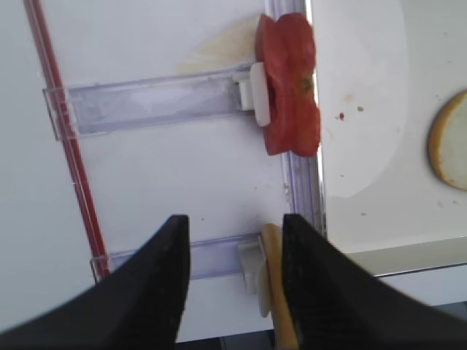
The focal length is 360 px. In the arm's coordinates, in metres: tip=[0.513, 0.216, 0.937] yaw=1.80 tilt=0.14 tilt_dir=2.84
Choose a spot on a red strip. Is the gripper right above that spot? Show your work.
Red strip: pixel (85, 193)
Spot straight below the gripper: (218, 142)
Gap right in the picture ≈ -0.106 m
Gap up in the picture ≈ -0.039 m
Picture right, in the arm's axes = (cos(yaw), sin(yaw)) = (cos(1.80), sin(1.80)) = (-0.227, 0.974)
Picture up, in the arm's axes = (-sin(yaw), cos(yaw)) = (-0.974, -0.227)
Move = gap right × picture right + gap up × picture up = -0.106 × (-0.227, 0.974) + (-0.039) × (-0.974, -0.227) = (0.062, -0.094) m
Goal = tip + move = (0.513, 0.216) + (0.062, -0.094) = (0.575, 0.122) m
Length of the move = √(0.062² + (-0.094)²) = 0.113 m
Lined up (within 0.02 m)? 0.113 ≥ 0.02, so no
